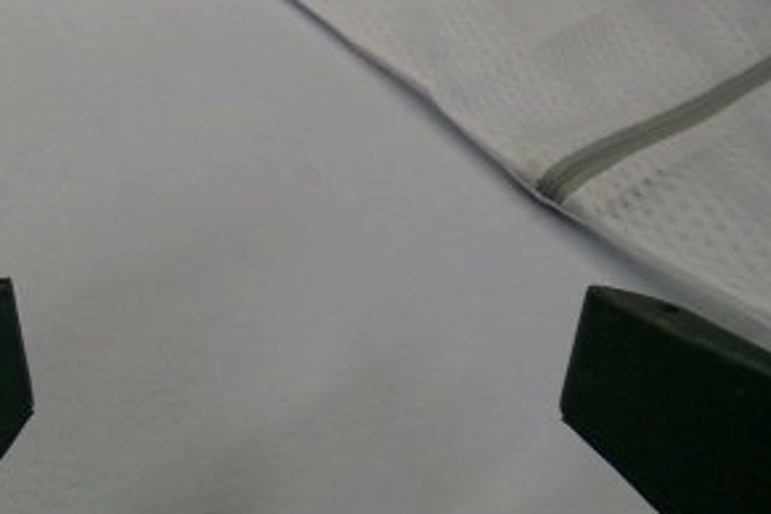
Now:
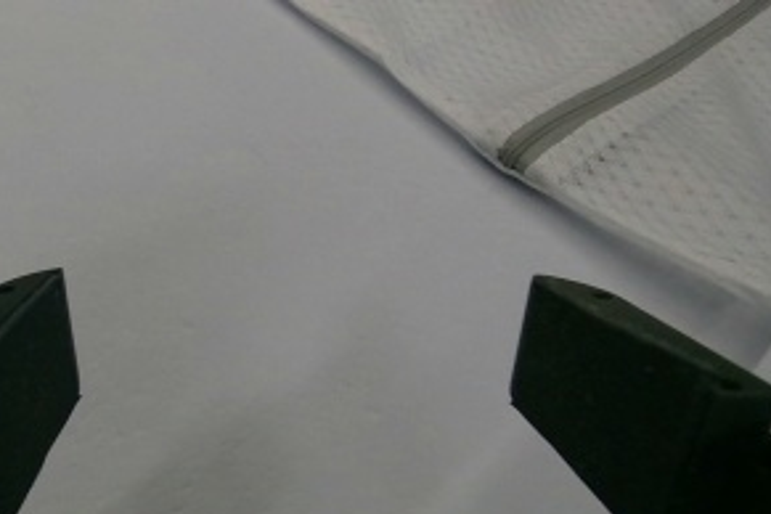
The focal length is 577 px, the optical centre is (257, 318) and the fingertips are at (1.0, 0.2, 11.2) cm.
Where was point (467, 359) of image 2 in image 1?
[504, 377]
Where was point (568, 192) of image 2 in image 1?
[604, 223]
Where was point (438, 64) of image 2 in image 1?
[481, 100]
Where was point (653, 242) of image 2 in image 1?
[686, 273]
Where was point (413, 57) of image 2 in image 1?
[458, 91]
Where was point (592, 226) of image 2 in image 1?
[626, 256]
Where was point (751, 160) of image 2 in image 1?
out of view
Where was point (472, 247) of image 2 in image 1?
[510, 271]
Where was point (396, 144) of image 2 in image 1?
[438, 171]
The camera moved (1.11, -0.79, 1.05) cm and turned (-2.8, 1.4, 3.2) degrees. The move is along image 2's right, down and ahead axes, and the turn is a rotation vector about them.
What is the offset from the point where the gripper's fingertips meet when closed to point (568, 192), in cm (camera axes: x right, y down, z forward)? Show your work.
Match in image 1: (604, 223)
Lens distortion: small
Corrected for the turn = (604, 223) rotated by (2.8, -1.4, -3.2) degrees = (582, 177)
Shift in y = 177 - 192 = -15 px
Pixels from centre = 177 - 318 = -141 px
Depth = (focal length × move down - pixels from centre × move ahead) / shift = (577 × (-0.79) - (-141) × 1.05) / (-15) = (-455.83 - (-148.05)) / (-15) = -307.78 / (-15) = 20.5 cm
Right of the camera = (x - centre x) × depth / focal length = (568 - 257) × 20.5 / 577 = 11.0 cm
Down from the camera = (y - centre y) × depth / focal length = (192 - 318) × 20.5 / 577 = -4.5 cm
Offset = (right, down, depth) - fingertips = (11.0, -4.5, 20.5) - (1.0, 0.2, 11.2) = (10.0, -4.7, 9.3) cm
Is that point where the fingertips would close? no
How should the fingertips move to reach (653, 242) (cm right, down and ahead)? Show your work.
Match in image 1: (686, 273)
Lens distortion: small
Corrected for the turn = (686, 273) rotated by (2.8, -1.4, -3.2) degrees = (663, 222)
Shift in y = 222 - 242 = -20 px
Pixels from centre = 222 - 318 = -96 px
Depth = (focal length × move down - pixels from centre × move ahead) / shift = (577 × (-0.79) - (-96) × 1.05) / (-20) = (-455.83 - (-100.8)) / (-20) = -355.03 / (-20) = 17.8 cm
Right of the camera = (x - centre x) × depth / focal length = (653 - 257) × 17.8 / 577 = 12.2 cm
Down from the camera = (y - centre y) × depth / focal length = (242 - 318) × 17.8 / 577 = -2.3 cm
Offset = (right, down, depth) - fingertips = (12.2, -2.3, 17.8) - (1.0, 0.2, 11.2) = (11.2, -2.5, 6.6) cm
Is that point where the fingertips would close? no
